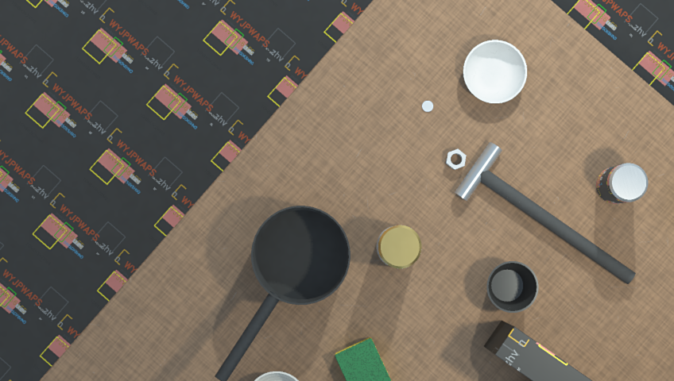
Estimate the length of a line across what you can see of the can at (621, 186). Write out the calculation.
Physical size: about 6.3 cm
Edge pixels: (619, 165), (624, 202)
Size in pixels = sqrt((624 - 619)^2 + (202 - 165)^2) = 37 px
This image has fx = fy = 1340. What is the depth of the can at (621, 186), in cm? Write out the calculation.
Depth = focal length * physical size / size in pixels = 1340 * 6.3 / 37 = 228.2 cm
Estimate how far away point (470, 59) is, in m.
2.367
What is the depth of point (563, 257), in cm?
237.5
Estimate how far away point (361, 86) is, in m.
2.387
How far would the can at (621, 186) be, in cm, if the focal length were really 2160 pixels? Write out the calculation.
Depth = focal length * physical size / size in pixels = 2160 * 6.3 / 37 = 367.8 cm
